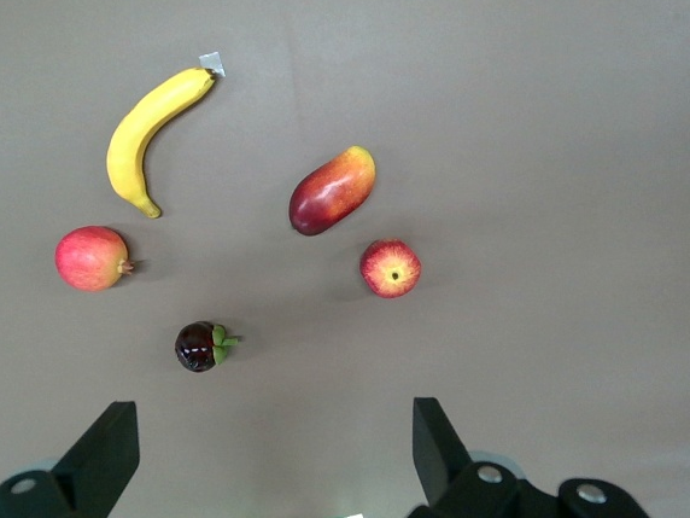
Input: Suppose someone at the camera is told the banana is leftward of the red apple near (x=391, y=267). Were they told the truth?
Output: Yes.
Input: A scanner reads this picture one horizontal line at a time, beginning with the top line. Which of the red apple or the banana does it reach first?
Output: The banana.
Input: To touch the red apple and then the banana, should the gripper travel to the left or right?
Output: Left.
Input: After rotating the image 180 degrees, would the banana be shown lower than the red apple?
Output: Yes.
